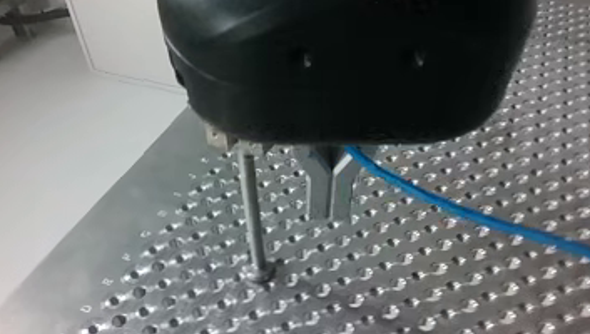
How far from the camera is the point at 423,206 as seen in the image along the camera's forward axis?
34.8 centimetres

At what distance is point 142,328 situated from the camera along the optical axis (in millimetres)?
283

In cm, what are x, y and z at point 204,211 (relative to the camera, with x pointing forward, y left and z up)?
(35.0, 6.2, -3.1)

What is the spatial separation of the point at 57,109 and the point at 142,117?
0.292m

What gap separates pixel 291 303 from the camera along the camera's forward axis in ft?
0.963

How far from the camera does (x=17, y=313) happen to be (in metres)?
0.292

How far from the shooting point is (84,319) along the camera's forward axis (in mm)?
288

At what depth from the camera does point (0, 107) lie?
1.653 metres

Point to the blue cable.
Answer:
[472, 214]

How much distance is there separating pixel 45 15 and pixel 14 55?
0.192 m

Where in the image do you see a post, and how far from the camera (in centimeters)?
(253, 206), 27.0 centimeters

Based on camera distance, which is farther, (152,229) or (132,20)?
(132,20)

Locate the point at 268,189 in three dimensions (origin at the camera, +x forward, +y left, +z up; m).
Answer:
(0.364, 0.019, -0.016)

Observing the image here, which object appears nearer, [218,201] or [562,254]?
[562,254]

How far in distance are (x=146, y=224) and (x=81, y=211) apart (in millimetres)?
1082

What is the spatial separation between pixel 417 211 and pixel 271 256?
10.5 cm

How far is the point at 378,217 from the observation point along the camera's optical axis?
0.341m

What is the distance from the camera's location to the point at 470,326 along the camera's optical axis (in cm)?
28.0

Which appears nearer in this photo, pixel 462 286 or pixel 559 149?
pixel 462 286
